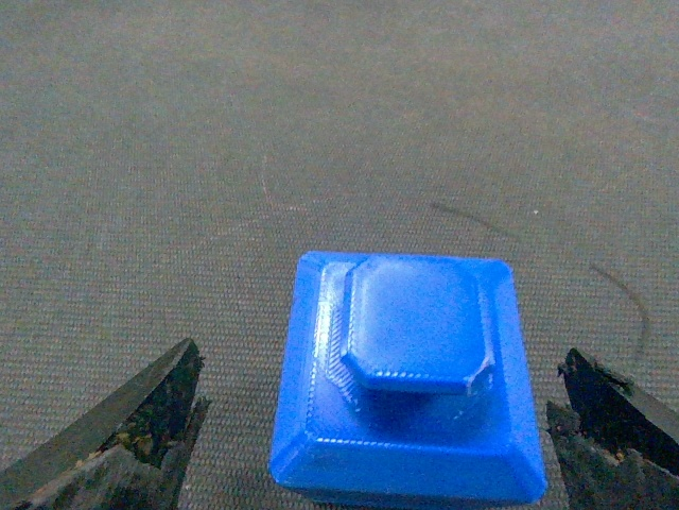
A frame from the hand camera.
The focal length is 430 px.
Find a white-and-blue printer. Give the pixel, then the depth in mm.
Not found
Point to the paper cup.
Not visible
